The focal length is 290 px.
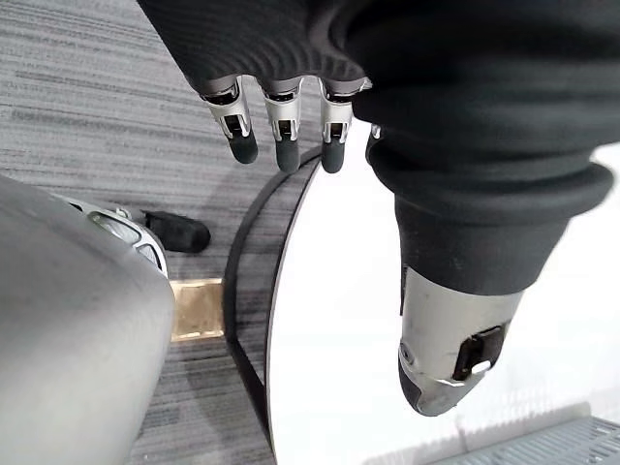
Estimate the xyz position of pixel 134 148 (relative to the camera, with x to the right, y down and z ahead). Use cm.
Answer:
(-33.0, -16.4, 52.3)

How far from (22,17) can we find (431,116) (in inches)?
30.12

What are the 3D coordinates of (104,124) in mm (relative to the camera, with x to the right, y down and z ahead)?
(-376, -203, 512)

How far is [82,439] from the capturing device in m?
0.098

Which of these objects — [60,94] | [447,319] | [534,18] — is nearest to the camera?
[534,18]

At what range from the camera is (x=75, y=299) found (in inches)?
4.62

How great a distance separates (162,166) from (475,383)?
0.588 m

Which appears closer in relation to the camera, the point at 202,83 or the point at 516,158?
the point at 516,158

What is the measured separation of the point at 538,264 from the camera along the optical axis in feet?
0.196

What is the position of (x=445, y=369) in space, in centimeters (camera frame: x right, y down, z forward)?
(3.3, 3.4, 7.6)

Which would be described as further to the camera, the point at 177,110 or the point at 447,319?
the point at 177,110

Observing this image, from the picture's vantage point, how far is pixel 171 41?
0.081 m

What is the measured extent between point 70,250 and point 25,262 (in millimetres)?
30

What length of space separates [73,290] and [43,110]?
567 millimetres

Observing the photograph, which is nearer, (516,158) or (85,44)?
(516,158)

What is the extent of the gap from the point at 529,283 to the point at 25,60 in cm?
74.7

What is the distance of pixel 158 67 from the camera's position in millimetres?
540

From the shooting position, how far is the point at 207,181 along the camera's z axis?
1.822ft

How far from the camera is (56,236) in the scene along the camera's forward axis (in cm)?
14.7

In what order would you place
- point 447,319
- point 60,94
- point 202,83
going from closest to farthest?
point 447,319 < point 202,83 < point 60,94

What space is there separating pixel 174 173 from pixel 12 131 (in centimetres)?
25.3

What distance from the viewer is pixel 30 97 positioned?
48.0 centimetres

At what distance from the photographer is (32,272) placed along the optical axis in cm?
11.2
